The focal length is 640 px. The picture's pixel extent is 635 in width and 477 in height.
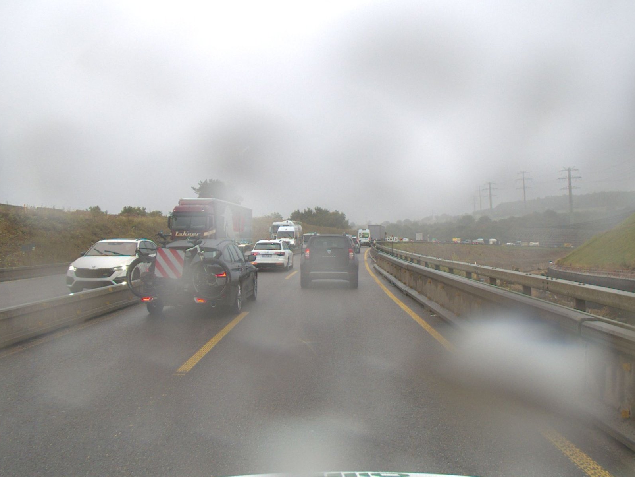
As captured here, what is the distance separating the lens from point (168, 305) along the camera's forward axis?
1093cm

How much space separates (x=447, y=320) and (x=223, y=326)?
157 inches

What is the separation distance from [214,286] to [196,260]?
0.52m

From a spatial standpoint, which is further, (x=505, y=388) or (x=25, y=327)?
(x=25, y=327)

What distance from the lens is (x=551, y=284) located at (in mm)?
8477

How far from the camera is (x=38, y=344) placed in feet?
30.5

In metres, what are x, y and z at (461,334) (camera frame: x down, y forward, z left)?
(1.37, 9.59, -2.16)

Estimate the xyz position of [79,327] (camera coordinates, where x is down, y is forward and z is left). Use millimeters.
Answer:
(1402, 10646, 3934)

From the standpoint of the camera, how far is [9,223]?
38.6 m

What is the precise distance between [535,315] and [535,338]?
33cm

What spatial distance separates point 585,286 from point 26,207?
144ft

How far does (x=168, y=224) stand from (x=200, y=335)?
70.2 meters

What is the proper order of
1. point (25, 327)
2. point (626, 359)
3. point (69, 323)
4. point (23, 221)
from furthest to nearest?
point (23, 221) → point (69, 323) → point (25, 327) → point (626, 359)

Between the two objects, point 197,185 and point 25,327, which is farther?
point 197,185

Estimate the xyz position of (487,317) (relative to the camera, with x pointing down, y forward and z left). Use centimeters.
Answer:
(100, 848, -225)

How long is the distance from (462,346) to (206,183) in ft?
16.5

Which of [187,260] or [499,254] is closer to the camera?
[499,254]

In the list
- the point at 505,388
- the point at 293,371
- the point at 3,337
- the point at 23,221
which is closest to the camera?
the point at 505,388

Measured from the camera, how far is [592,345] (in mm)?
5418

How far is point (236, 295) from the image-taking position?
36.4 ft

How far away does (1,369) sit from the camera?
8.54 meters

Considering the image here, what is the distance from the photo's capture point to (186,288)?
1099 centimetres

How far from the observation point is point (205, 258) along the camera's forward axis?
11093 mm
